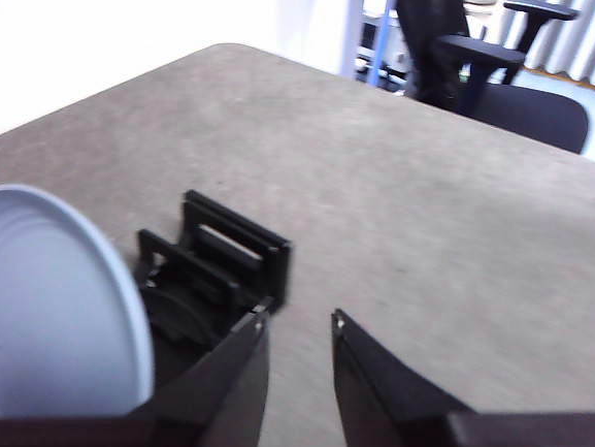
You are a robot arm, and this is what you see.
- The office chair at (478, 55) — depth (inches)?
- 45.1 inches
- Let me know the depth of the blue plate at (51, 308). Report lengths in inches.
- 11.4 inches
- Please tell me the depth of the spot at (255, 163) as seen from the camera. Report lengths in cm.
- 61.4 centimetres
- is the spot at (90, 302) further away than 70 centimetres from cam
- no
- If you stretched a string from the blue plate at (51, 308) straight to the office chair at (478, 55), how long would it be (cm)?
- 113.7 centimetres
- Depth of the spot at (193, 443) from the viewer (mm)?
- 69 millimetres
